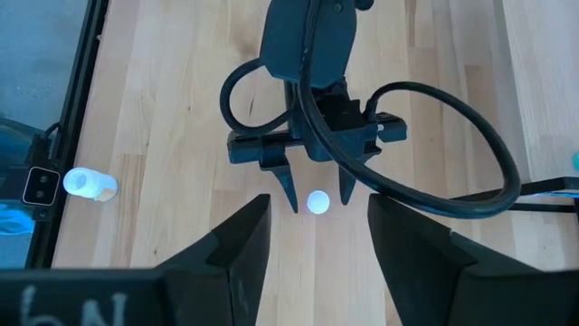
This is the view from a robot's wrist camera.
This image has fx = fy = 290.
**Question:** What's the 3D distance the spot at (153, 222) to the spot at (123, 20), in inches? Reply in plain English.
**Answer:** It comes to 12.4 in.

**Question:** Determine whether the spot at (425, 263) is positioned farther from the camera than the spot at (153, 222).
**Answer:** No

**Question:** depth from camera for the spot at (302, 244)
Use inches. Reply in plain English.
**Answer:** Depth: 15.3 in.

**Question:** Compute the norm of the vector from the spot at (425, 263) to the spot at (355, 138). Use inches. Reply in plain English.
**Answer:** Approximately 6.8 in.

